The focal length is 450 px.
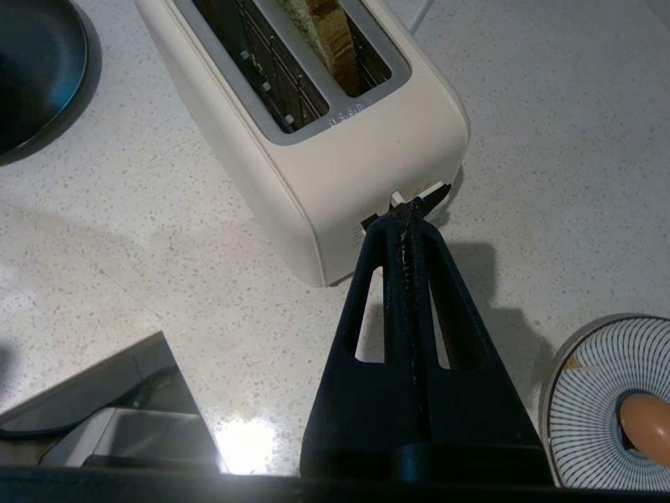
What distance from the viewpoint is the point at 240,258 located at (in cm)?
39.2

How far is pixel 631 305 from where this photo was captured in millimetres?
387

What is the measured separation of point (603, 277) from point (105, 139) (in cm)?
46.7

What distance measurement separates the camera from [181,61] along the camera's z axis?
0.26 m

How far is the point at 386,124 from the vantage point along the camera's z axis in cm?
24.1

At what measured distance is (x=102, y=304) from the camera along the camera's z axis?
1.247 ft

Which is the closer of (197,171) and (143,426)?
(143,426)

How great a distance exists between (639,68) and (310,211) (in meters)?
0.42

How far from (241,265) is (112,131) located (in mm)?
174

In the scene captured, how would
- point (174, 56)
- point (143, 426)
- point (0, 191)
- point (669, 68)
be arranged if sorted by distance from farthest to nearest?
point (669, 68) > point (0, 191) > point (143, 426) > point (174, 56)

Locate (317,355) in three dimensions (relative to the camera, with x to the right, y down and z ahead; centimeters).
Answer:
(-1.4, 8.6, 37.2)

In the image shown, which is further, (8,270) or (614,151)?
(614,151)

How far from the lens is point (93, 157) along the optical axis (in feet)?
1.35

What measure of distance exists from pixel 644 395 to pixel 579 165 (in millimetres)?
213

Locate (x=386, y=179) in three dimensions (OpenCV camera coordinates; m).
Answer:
(0.028, -0.039, 0.242)

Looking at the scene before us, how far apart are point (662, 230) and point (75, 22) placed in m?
0.58

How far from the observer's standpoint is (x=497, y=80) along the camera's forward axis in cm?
44.2

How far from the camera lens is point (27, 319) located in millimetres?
376

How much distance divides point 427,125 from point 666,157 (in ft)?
1.09

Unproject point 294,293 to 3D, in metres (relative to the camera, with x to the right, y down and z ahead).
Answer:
(-0.033, 0.036, 0.385)

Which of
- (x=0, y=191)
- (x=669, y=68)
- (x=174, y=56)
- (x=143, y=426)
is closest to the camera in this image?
(x=174, y=56)

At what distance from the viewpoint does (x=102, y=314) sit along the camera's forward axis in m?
0.38
